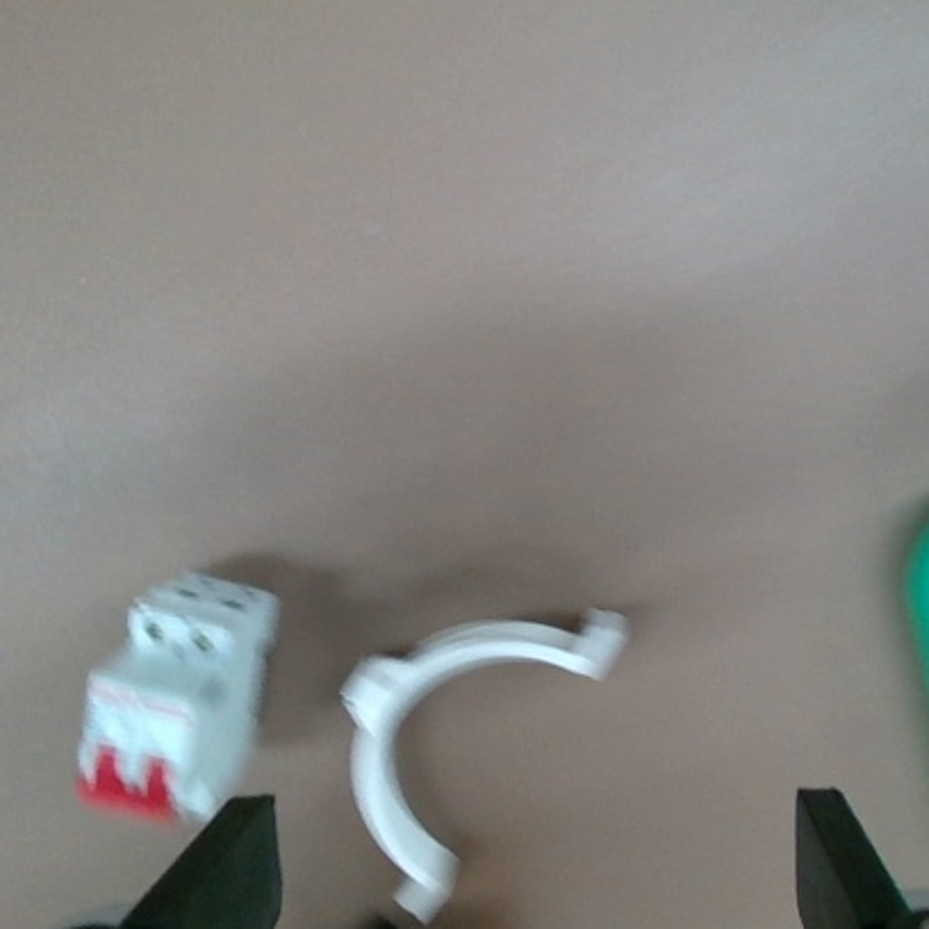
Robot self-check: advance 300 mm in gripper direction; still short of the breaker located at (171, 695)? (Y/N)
N
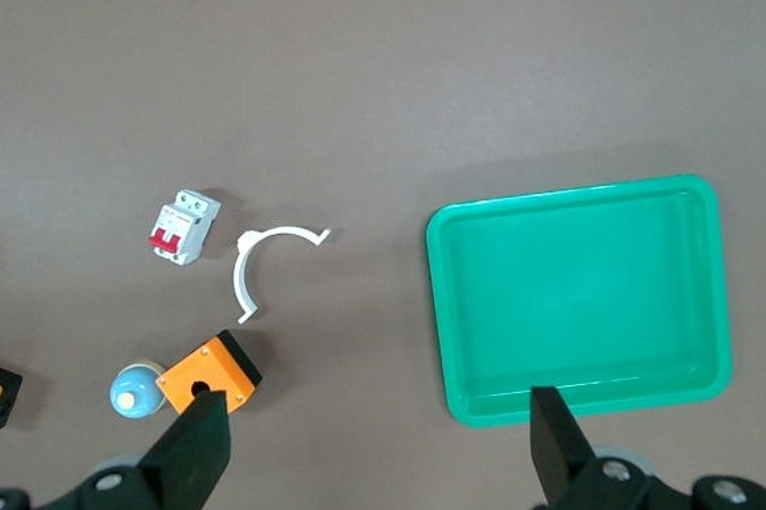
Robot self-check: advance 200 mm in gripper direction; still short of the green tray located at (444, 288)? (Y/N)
Y
